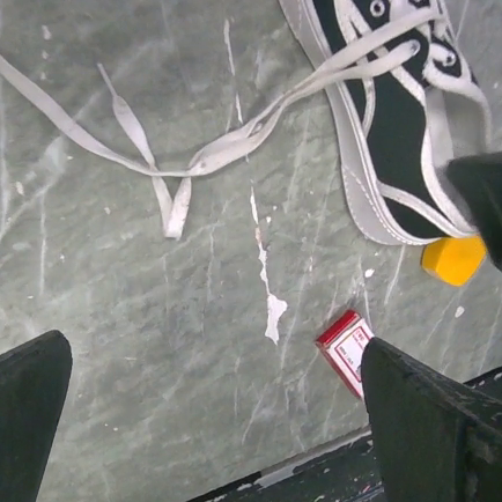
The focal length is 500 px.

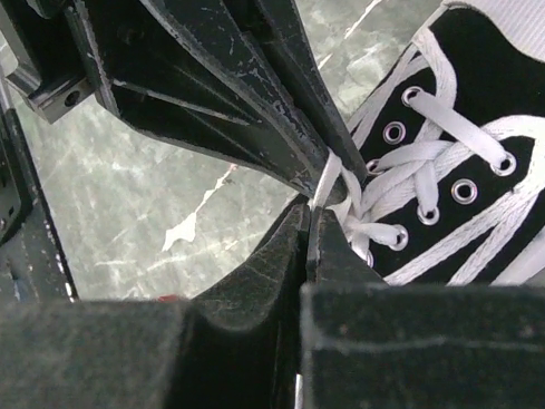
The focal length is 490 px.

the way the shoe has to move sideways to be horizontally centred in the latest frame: left.
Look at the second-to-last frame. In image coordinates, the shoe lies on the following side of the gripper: right.
